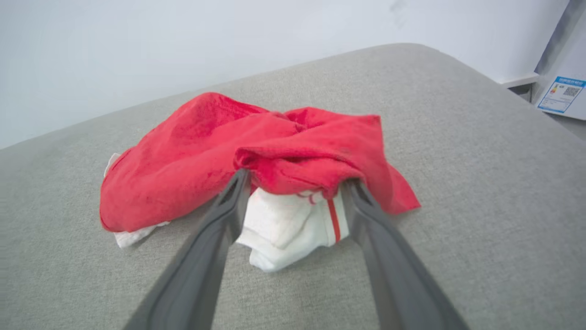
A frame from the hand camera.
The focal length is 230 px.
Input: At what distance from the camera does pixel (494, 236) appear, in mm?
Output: around 157 mm
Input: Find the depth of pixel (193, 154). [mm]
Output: around 207 mm
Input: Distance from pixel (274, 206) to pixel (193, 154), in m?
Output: around 0.110 m
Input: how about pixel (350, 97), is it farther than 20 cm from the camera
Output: yes
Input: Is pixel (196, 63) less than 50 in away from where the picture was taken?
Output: yes
